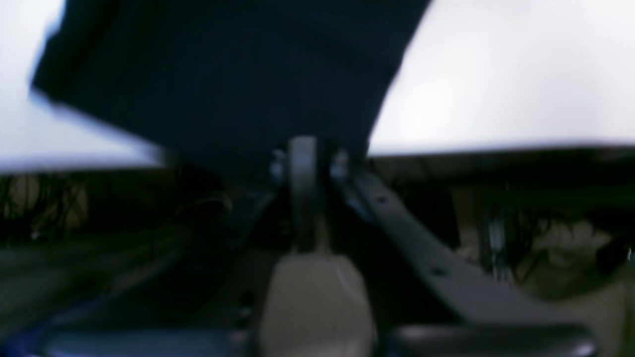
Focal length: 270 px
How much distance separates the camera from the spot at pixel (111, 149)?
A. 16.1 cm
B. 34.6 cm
A.
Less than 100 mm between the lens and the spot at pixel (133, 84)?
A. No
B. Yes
A.
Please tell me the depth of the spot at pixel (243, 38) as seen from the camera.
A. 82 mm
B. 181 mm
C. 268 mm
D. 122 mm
B.
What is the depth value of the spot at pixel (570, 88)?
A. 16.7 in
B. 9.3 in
B.
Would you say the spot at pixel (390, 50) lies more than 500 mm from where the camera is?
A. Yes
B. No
B.
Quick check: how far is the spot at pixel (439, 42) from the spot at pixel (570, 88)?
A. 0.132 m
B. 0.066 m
A.
